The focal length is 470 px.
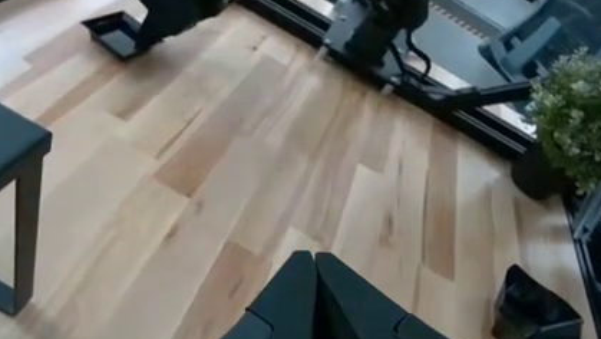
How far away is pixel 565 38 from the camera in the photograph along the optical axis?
2147 mm

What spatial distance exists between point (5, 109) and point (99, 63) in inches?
11.92

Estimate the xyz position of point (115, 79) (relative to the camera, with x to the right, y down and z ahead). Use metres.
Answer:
(-0.185, -0.089, 0.461)

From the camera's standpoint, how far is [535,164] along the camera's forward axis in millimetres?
651

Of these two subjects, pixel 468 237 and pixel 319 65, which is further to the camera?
pixel 319 65

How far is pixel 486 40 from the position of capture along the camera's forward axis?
7.934 ft

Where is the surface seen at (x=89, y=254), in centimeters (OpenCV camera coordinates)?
(-15.1, 6.1, 32.1)

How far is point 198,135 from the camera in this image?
0.457 m

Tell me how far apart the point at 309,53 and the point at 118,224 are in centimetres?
41.7

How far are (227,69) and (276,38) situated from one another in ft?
0.448

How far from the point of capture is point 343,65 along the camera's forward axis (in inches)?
27.39

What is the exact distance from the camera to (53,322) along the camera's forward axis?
0.915 feet

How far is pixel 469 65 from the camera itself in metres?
2.707

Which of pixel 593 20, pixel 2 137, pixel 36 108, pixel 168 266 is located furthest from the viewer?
pixel 593 20

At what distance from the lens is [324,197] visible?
18.74 inches

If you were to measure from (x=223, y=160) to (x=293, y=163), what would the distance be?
0.081 m

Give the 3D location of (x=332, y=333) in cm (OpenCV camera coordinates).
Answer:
(0.6, 3.0, 8.3)

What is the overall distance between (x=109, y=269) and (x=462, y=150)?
1.713 feet

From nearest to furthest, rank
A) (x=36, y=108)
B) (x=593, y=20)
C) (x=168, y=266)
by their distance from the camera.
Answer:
(x=168, y=266) < (x=36, y=108) < (x=593, y=20)

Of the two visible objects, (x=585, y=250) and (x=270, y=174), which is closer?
(x=270, y=174)

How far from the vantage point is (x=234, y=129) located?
1.598ft

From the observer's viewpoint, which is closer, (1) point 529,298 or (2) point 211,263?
(2) point 211,263

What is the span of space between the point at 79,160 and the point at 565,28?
2.322 metres
